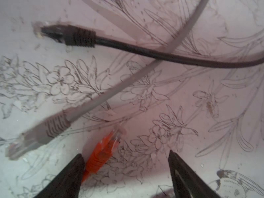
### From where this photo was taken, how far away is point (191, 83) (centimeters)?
12.1 cm

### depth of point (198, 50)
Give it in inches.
4.8 in

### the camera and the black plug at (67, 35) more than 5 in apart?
Nope

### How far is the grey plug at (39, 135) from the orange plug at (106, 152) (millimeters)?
56 mm

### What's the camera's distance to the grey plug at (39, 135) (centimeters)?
8.7 cm

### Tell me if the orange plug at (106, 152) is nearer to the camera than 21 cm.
Yep

